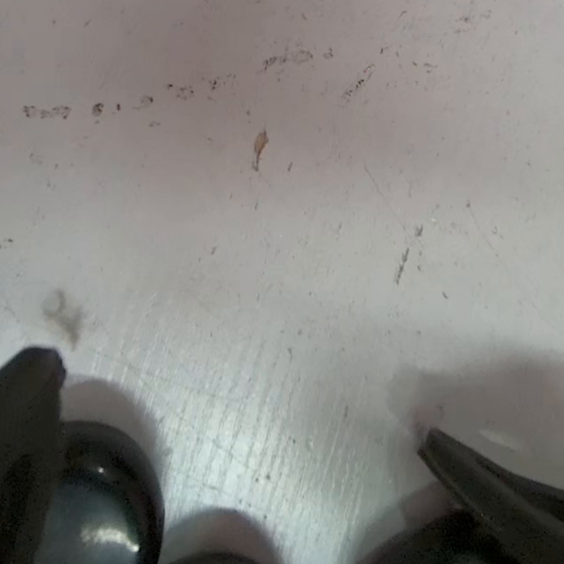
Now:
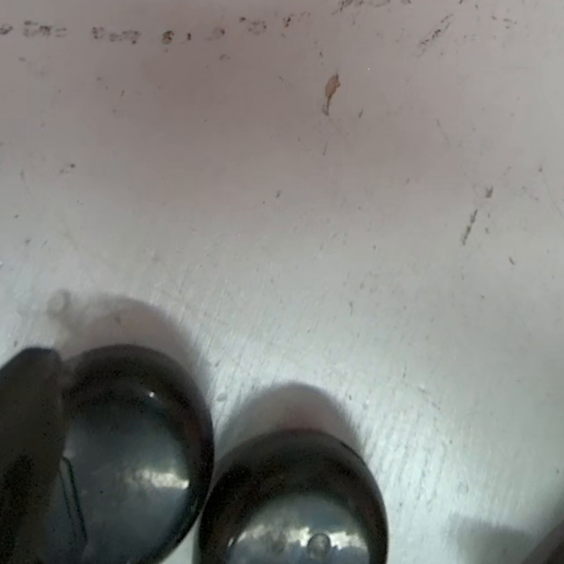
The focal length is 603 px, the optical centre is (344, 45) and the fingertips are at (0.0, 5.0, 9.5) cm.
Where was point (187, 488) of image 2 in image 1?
[137, 554]
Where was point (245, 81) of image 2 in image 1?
[175, 144]
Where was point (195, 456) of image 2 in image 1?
[142, 519]
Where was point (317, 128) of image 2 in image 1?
[248, 184]
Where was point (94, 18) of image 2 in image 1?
[25, 97]
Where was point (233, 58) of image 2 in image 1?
[162, 124]
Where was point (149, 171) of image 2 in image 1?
[85, 240]
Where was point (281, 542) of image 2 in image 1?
out of view
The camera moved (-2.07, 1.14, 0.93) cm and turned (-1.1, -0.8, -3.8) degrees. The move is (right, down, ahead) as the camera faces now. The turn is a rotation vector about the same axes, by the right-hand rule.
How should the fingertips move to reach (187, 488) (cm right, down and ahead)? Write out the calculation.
Same point in image 1: (137, 554)
Lens distortion: small
Without the rotation = (137, 554) rotated by (1.1, 0.8, 3.8) degrees = (117, 518)
Shift in x = 117 - 187 = -70 px
Pixels from centre = 117 - 344 = -227 px
Depth = (focal length · move right - pixels from centre · move ahead) / shift = (603 · (-2.07) - (-227) · 0.93) / (-70) = (-1248.21 - (-211.11)) / (-70) = -1037.1 / (-70) = 14.8 cm
Right of the camera ≈ -3.9 cm
Down from the camera ≈ 10.2 cm
Offset = (right, down, depth) - fingertips = (-3.9, 10.2, 14.8) - (0.0, 5.0, 9.5) = (-3.9, 5.2, 5.3) cm
If I closed now, would that point be between the fingertips? no
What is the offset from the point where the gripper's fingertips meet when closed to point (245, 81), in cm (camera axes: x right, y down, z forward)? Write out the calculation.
Same point in image 1: (175, 144)
Lens distortion: small
Without the rotation = (175, 144) rotated by (1.1, 0.8, 3.8) degrees = (179, 121)
Shift in x = 179 - 245 = -66 px
Pixels from centre = 179 - 344 = -165 px
Depth = (focal length · move right - pixels from centre · move ahead) / shift = (603 · (-2.07) - (-165) · 0.93) / (-66) = (-1248.21 - (-153.45)) / (-66) = -1094.76 / (-66) = 16.6 cm
Right of the camera = (x - centre x) · depth / focal length = (245 - 344) · 16.6 / 603 = -2.7 cm
Down from the camera = (y - centre y) · depth / focal length = (81 - 45) · 16.6 / 603 = 1.0 cm
Offset = (right, down, depth) - fingertips = (-2.7, 1.0, 16.6) - (0.0, 5.0, 9.5) = (-2.7, -4.0, 7.1) cm
If I closed now, would that point be between the fingertips? no
